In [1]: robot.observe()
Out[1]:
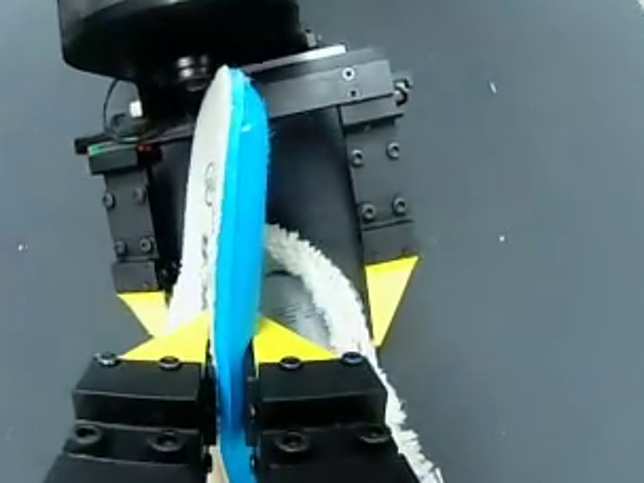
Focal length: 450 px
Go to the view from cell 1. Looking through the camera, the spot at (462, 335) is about 18.7 centimetres away.
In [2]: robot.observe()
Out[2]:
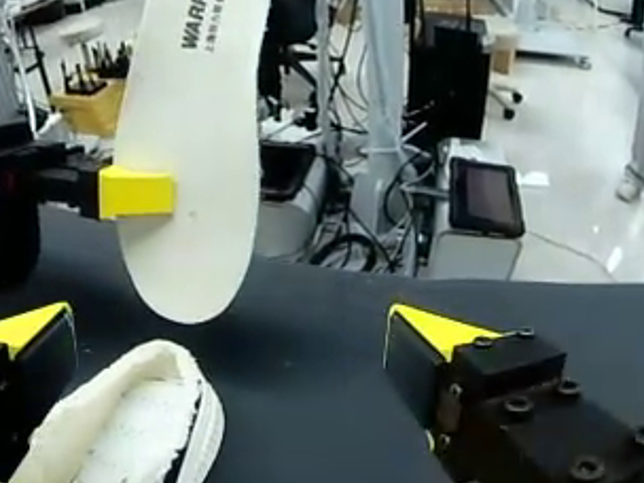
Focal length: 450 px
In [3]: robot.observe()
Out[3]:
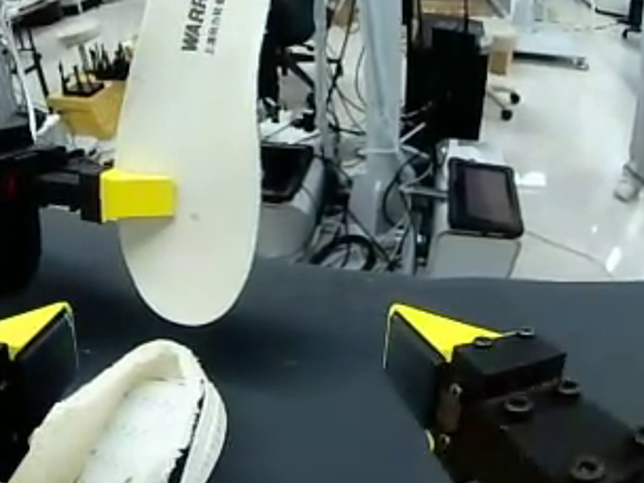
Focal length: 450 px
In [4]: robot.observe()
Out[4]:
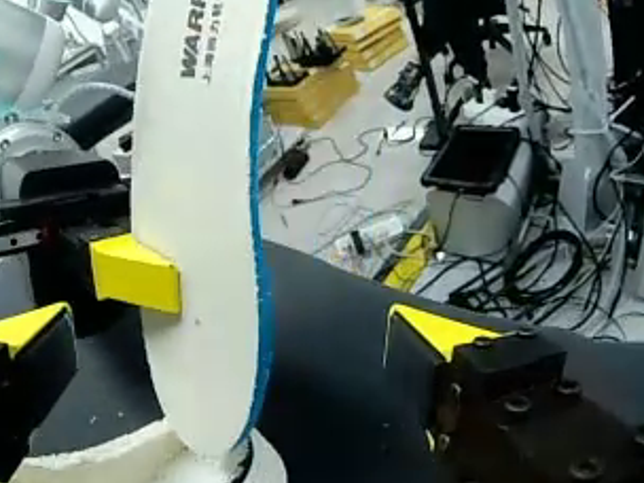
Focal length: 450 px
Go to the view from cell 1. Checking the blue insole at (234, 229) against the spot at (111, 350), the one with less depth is the blue insole at (234, 229).
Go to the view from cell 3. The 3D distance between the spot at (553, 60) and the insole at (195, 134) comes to 337.8 centimetres.
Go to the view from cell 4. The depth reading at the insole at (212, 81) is 13.1 centimetres.
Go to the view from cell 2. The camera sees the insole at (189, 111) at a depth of 22.0 centimetres.
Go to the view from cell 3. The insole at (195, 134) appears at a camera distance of 22.4 centimetres.
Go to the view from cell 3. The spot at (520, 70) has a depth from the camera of 264.9 centimetres.
